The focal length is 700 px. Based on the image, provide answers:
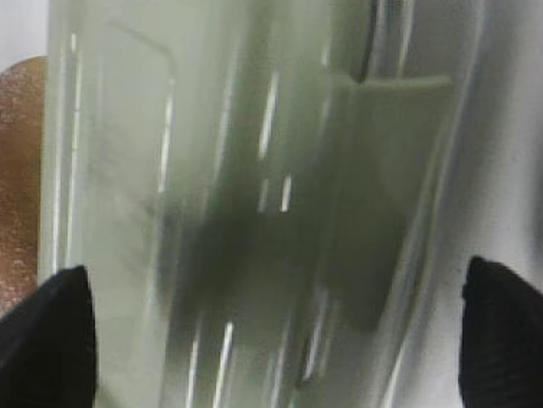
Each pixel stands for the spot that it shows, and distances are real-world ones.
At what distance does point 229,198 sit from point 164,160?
0.022m

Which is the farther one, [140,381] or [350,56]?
[140,381]

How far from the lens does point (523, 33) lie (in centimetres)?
13.6

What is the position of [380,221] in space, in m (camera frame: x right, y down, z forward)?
(0.019, 0.003, 0.122)

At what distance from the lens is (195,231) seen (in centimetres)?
12.6

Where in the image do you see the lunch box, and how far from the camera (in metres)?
[222, 134], 0.116 metres

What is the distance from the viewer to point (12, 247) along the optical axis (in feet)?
0.822

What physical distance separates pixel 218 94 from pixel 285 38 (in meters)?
0.016

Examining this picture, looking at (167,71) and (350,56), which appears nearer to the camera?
(350,56)

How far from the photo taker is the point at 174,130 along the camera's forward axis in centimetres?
12.9

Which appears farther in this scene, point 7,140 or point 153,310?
point 7,140

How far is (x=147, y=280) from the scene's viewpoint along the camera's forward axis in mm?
148

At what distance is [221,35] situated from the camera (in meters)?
0.114

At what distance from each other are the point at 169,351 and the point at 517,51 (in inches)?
3.54

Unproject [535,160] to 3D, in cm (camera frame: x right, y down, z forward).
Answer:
(5.2, -0.9, 13.8)

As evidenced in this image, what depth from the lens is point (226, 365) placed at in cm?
13.1

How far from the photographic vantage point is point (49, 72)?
0.565ft

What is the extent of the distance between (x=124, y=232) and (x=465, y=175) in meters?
0.075
